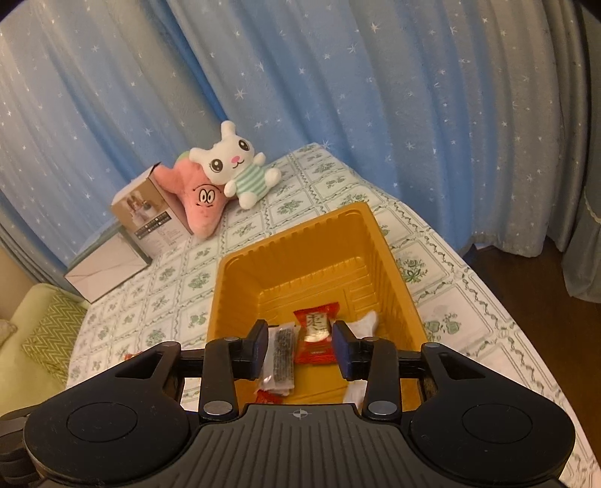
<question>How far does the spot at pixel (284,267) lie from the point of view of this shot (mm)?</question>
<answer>Somewhere near 390 mm.</answer>
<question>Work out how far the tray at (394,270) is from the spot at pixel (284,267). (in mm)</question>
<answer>About 175 mm apart.</answer>
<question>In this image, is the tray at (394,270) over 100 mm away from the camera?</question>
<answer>yep</answer>
